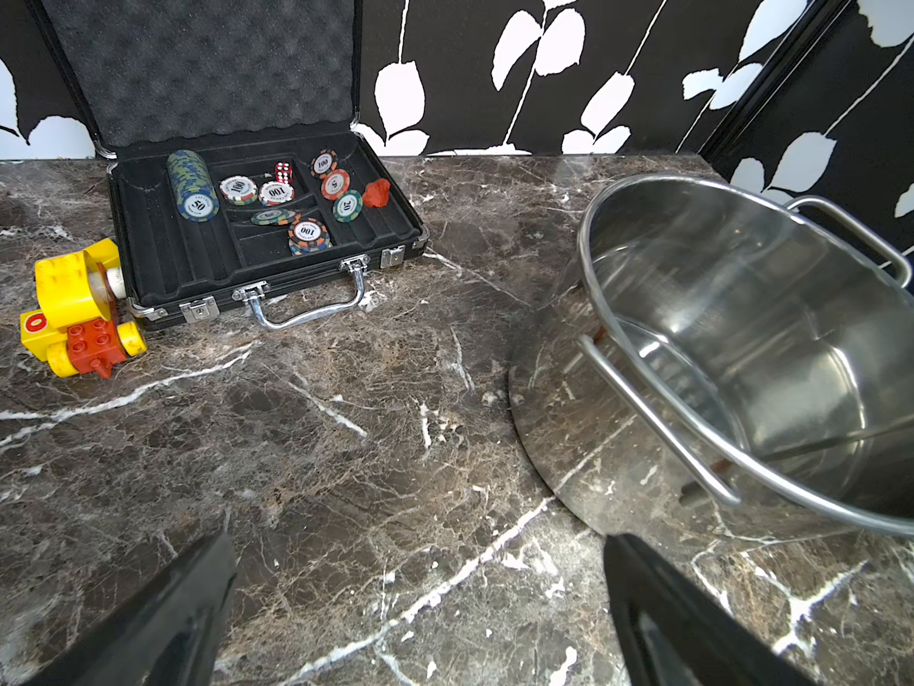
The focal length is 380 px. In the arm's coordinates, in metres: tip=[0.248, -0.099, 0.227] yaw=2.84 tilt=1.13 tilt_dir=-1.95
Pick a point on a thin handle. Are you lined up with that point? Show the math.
Thin handle: pixel (725, 494)
Going straight down, the gripper lands at: (364, 612)
Gap right in the image: about 0.168 m
Gap up in the image: about 0.040 m
Image right, in the arm's axes = (cos(yaw), sin(yaw)) = (cos(2.84), sin(2.84)) = (-0.955, 0.297)
Image up, in the arm's axes = (-sin(yaw), cos(yaw)) = (-0.297, -0.955)
Move = gap right * image right + gap up * image up = 0.168 * (-0.955, 0.297) + 0.040 * (-0.297, -0.955) = (-0.172, 0.012) m
Target = tip + move = (0.248, -0.099) + (-0.172, 0.012) = (0.076, -0.087) m
Distance to move = sqrt((-0.172)^2 + 0.012^2) = 0.172 m
Lined up (within 0.02 m)? 0.172 >= 0.02, so no
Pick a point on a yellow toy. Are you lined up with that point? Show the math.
Yellow toy: pixel (73, 334)
Going straight down, the gripper lands at: (364, 612)
Gap right in the image: about -0.244 m
Gap up in the image: about 0.166 m
Image right, in the arm's axes = (cos(yaw), sin(yaw)) = (cos(2.84), sin(2.84)) = (-0.955, 0.297)
Image up, in the arm's axes = (-sin(yaw), cos(yaw)) = (-0.297, -0.955)
Move = gap right * image right + gap up * image up = -0.244 * (-0.955, 0.297) + 0.166 * (-0.297, -0.955) = (0.184, -0.231) m
Target = tip + move = (0.248, -0.099) + (0.184, -0.231) = (0.432, -0.330) m
Distance to move = sqrt(0.184^2 + (-0.231)^2) = 0.295 m
Lined up (within 0.02 m)? 0.295 >= 0.02, so no
